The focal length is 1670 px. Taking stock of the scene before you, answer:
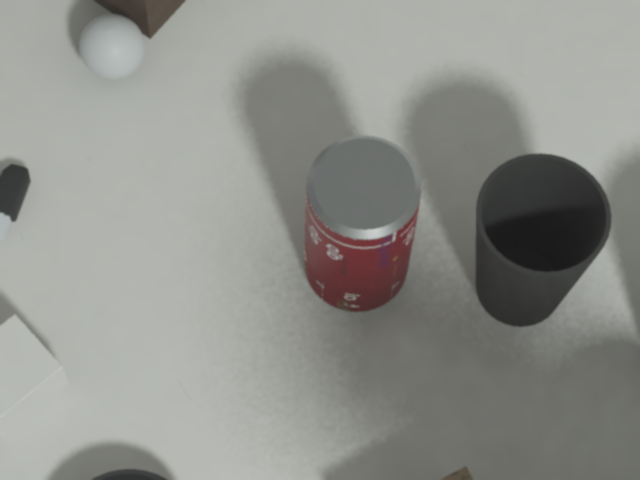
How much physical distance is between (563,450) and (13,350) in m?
0.339

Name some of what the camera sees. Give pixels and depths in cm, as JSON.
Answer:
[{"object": "can", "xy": [360, 222], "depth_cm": 94.4}]

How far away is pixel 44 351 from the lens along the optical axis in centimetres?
100.5

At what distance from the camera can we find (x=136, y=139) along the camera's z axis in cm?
109.8

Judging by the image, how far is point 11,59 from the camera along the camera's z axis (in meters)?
1.120

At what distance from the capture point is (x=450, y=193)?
1.087 meters

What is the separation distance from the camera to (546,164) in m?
0.980

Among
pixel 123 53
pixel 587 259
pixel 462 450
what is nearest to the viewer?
pixel 587 259

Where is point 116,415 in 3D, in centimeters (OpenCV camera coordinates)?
(-12.4, 10.7, 102.2)

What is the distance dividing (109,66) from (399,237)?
9.77 inches

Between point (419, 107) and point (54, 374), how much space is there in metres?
0.303

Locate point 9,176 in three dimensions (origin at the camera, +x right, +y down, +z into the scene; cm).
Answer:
(-19.9, -4.1, 107.2)

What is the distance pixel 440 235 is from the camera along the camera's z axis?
1075mm

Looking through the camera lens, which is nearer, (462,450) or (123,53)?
(462,450)

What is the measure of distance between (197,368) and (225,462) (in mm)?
63

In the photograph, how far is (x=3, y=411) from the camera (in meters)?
0.989

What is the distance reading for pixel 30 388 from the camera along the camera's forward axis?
3.266 ft

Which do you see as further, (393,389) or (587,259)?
(393,389)
